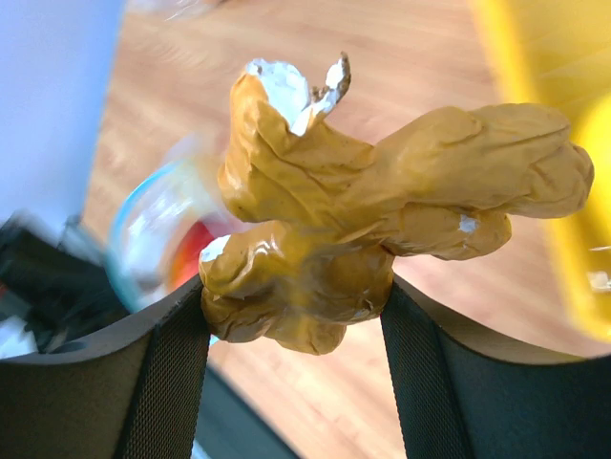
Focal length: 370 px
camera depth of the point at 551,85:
27 cm
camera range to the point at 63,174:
71 cm
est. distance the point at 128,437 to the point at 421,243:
8 cm
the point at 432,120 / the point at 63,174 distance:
80 cm
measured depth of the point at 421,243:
10 cm
